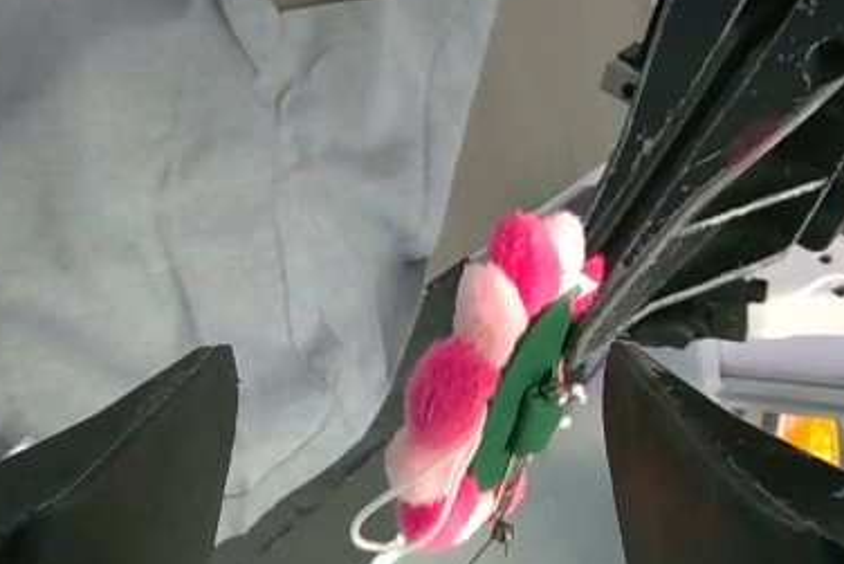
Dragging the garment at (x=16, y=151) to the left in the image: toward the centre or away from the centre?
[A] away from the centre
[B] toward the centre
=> [A] away from the centre
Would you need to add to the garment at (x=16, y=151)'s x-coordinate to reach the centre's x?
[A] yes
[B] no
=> [A] yes
